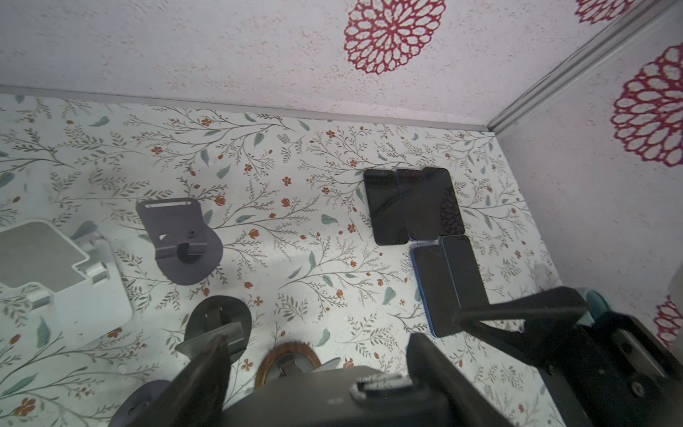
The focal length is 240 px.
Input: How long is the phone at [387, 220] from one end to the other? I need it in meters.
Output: 0.141 meters.
